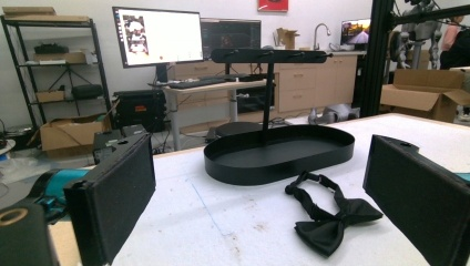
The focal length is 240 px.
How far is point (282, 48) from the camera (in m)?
3.286
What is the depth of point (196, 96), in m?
2.634
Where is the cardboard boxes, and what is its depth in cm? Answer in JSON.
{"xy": [419, 93], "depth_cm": 176.1}
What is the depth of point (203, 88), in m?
1.520
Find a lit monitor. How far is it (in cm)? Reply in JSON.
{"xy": [157, 37], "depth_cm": 163.8}
